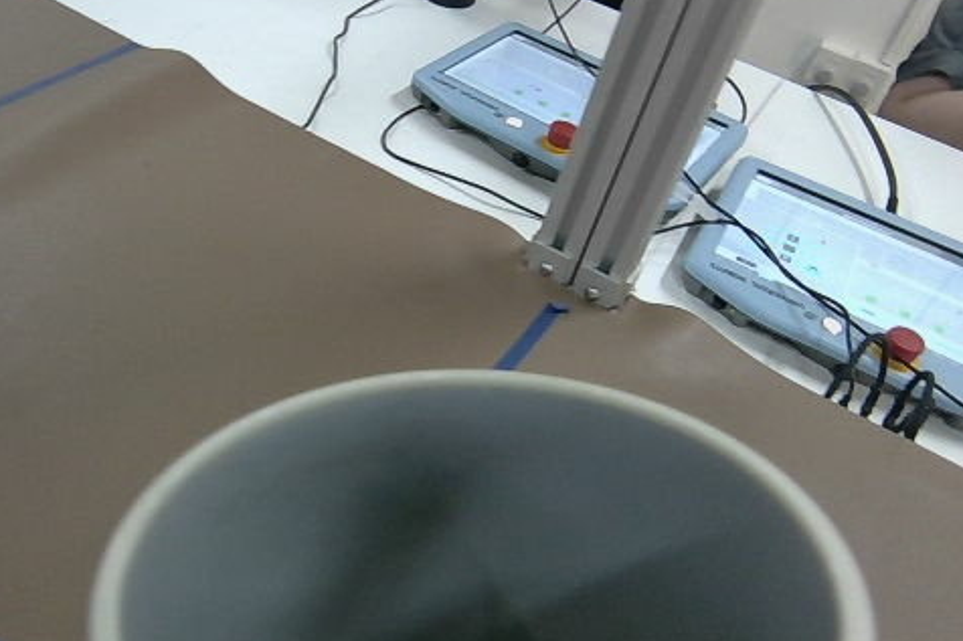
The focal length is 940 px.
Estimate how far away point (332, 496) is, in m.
0.139
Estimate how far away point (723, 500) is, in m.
0.121
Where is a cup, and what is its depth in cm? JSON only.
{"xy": [423, 575], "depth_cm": 15.1}
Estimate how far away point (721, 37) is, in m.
0.469
